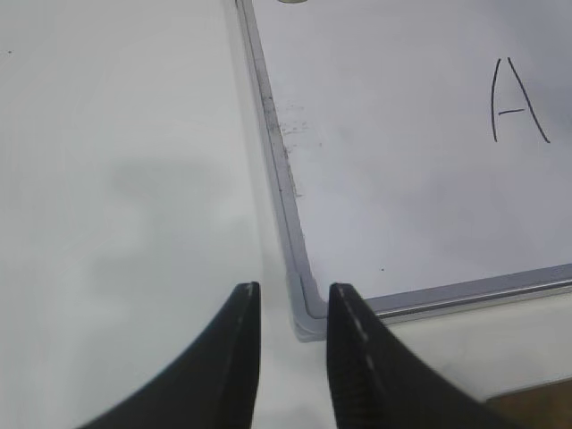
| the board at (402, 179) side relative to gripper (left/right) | right |
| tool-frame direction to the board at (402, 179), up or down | down |
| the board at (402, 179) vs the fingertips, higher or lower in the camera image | higher |
